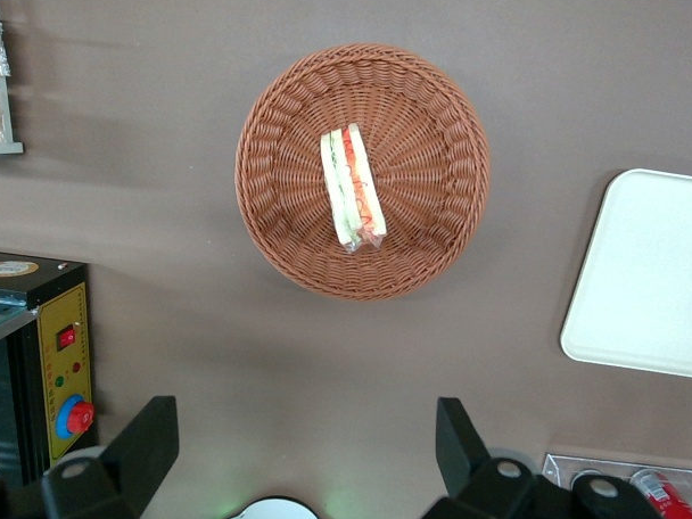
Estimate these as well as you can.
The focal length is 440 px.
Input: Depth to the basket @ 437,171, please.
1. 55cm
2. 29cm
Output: 1.
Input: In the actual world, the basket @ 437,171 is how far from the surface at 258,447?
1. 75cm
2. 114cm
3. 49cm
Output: 3.
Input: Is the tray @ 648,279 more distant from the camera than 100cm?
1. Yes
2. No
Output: 2.
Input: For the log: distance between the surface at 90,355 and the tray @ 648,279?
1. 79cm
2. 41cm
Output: 1.
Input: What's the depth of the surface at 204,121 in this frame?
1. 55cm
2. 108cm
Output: 1.
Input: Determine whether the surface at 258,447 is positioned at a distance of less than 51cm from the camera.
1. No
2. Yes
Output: 1.
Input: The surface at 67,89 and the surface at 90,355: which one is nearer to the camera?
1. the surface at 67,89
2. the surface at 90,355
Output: 1.
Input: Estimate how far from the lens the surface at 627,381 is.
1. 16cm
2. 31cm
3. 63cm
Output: 3.
